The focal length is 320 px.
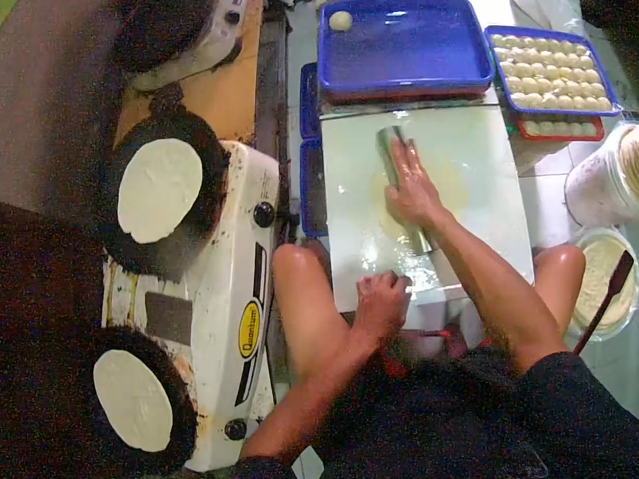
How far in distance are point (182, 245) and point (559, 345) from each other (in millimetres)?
626

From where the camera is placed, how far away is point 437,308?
38.60 inches

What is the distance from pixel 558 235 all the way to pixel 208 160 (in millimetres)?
1103

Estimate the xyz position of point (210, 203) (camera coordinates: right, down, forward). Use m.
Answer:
(-0.209, -0.067, 0.591)

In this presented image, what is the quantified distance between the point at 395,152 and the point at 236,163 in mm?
298

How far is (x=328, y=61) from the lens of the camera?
62.4 cm

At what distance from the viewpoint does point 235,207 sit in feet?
1.919

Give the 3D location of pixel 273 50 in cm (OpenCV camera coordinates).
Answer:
(-22.3, -81.5, 122.7)

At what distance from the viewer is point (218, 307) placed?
560 mm

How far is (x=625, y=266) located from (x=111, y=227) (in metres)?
1.247

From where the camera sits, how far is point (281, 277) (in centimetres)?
60.5

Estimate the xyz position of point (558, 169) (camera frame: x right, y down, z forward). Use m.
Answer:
(0.873, -0.252, 0.933)

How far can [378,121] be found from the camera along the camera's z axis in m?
0.627

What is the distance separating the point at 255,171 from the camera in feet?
1.997

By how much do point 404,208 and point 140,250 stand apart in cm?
52.8

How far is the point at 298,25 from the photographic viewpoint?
1.200m

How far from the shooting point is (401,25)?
1.932ft

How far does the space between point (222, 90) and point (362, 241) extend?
1.634 ft
